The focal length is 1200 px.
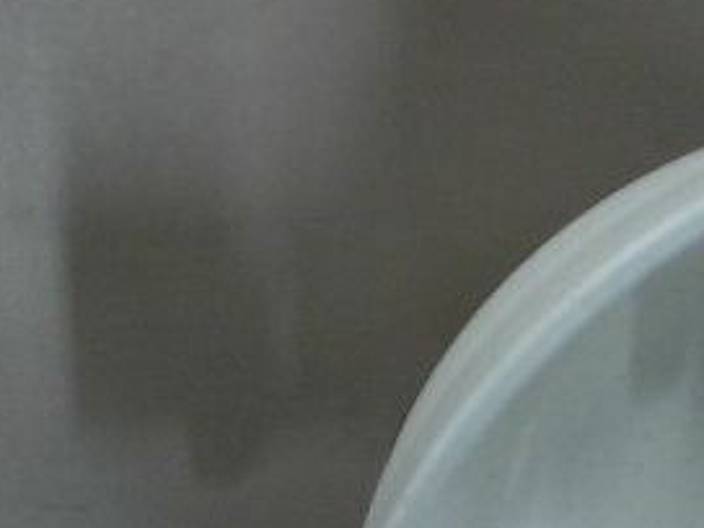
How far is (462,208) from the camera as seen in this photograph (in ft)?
0.612

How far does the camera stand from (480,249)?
189mm

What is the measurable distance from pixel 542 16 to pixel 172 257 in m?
0.067

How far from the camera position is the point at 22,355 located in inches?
7.36

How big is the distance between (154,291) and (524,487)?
0.070 meters

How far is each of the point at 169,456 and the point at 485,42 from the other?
0.269 feet

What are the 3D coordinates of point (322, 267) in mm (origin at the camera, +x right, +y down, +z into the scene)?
(-5, 1, 187)

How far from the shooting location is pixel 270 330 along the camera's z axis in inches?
7.46

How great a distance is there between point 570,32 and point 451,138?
2.4cm

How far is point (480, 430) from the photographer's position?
0.189m

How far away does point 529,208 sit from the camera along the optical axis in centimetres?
18.8

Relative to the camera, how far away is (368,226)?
186 millimetres

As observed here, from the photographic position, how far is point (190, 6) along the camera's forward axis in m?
0.174

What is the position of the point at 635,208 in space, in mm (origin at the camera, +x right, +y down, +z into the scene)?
(44, -9, 187)

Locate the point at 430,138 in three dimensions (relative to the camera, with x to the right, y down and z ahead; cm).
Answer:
(1.2, -1.9, 18.3)

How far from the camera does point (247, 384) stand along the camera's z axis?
192 millimetres

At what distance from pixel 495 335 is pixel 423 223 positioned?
0.021 meters

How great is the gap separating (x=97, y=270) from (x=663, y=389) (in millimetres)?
94
